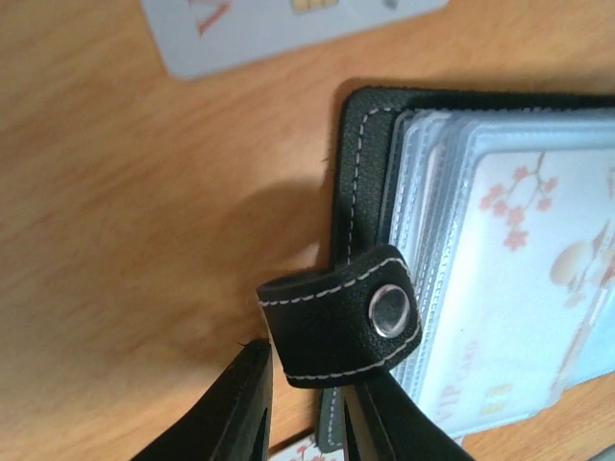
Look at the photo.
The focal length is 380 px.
<question>For a person standing where the camera is and facing the same way, which hand, left or right, is farther from the thin white credit card located at column 204, row 36?</question>
<answer>right</answer>
<question>Which side should I shove the thin white credit card located at column 204, row 36 from, right or left, so it slides out of the frame across the closer side edge?</question>
<answer>right</answer>
